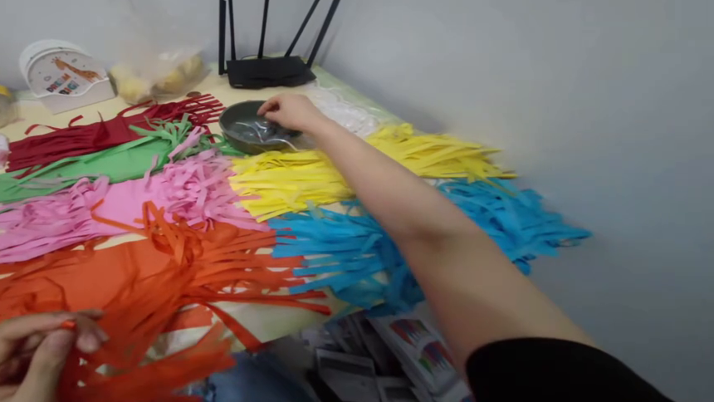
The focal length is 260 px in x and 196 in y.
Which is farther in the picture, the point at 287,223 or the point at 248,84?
the point at 248,84

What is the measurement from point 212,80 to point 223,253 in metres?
0.582

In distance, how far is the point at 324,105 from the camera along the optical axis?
0.603 metres

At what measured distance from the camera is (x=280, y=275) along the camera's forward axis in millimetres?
380

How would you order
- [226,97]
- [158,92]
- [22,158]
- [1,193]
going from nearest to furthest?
[1,193] < [22,158] < [158,92] < [226,97]

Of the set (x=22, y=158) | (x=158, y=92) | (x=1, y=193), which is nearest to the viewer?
(x=1, y=193)

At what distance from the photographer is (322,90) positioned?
0.677 meters

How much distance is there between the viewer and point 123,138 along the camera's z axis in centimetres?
38.0

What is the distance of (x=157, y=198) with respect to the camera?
1.147 ft

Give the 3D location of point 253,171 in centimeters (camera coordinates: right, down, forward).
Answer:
(-15.2, -6.0, 44.2)

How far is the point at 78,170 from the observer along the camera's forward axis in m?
0.311

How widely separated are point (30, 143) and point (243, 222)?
1.549 ft

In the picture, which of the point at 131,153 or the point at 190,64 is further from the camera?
the point at 190,64

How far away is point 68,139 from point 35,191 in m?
0.159

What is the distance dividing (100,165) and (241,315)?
15.22 inches

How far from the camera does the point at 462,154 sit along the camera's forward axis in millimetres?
636

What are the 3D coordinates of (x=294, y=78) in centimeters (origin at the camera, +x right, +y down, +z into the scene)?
(-11.5, -38.8, 62.7)

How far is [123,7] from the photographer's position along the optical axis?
1.048 feet

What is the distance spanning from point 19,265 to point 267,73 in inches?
27.45

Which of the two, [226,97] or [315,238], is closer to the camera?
[315,238]

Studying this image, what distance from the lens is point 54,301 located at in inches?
8.72

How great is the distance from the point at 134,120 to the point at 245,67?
35.1 centimetres

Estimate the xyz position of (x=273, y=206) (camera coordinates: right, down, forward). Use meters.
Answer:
(-0.110, 0.017, 0.420)
